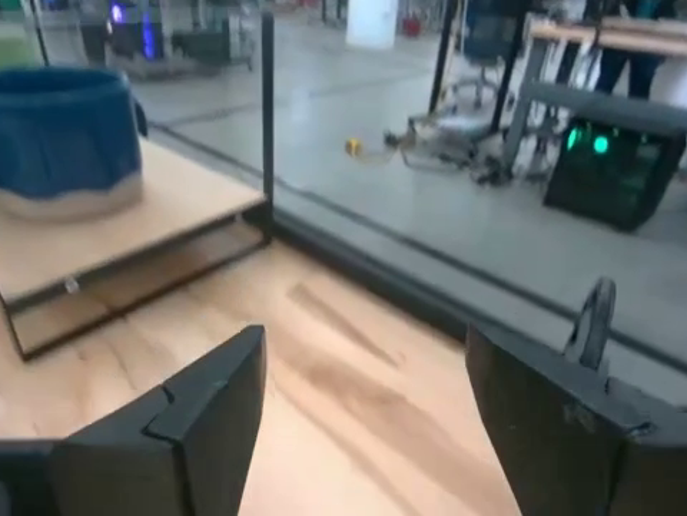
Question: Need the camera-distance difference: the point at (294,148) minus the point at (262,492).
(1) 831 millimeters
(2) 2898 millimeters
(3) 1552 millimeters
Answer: 2

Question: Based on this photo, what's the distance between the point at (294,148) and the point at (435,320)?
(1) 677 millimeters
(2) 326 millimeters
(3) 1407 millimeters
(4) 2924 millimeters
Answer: 4

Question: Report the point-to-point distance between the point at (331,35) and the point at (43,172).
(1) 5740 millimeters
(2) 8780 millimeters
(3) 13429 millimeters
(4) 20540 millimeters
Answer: 1

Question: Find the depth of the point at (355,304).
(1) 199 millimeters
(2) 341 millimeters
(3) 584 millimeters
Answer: 2

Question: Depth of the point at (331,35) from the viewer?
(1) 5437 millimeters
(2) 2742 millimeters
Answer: 1

